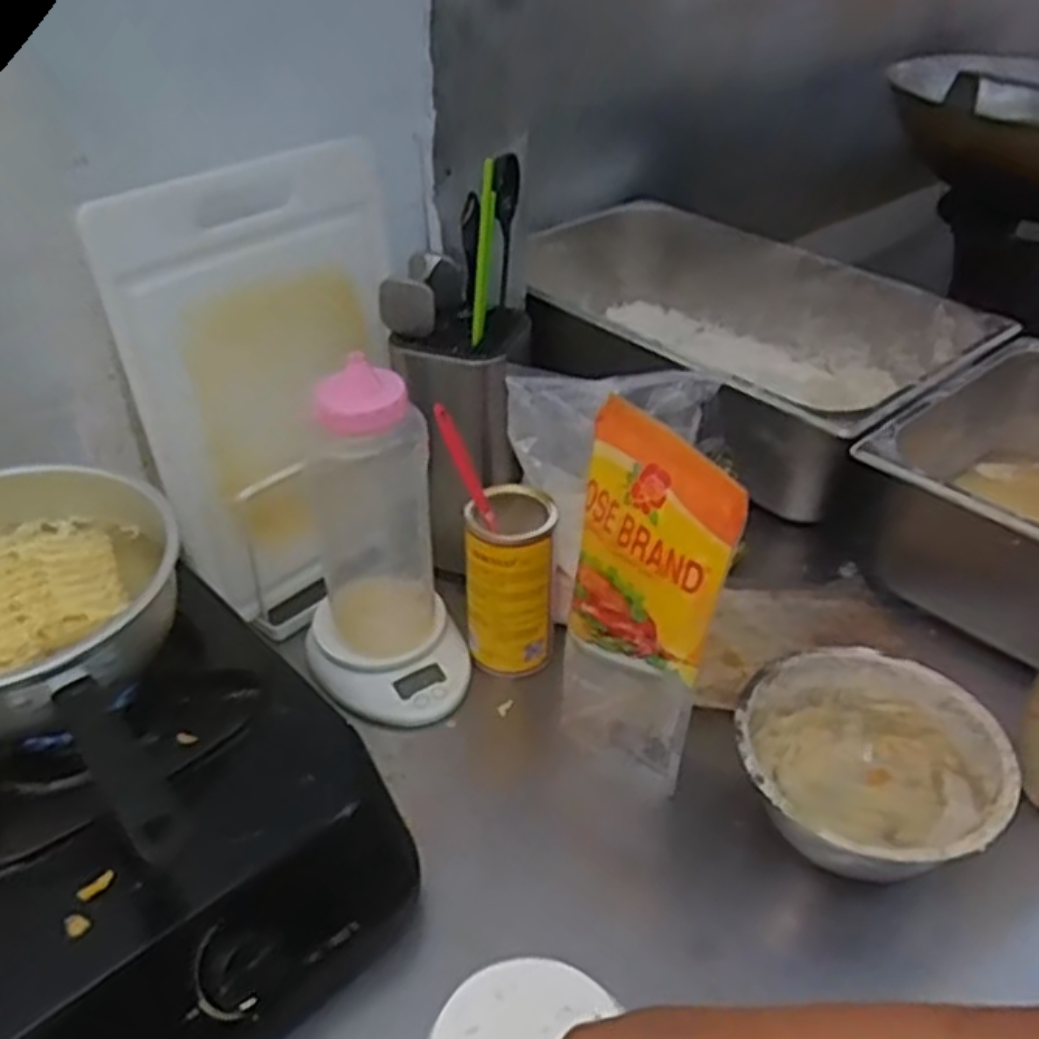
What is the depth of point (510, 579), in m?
0.72
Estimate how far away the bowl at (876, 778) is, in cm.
63.6
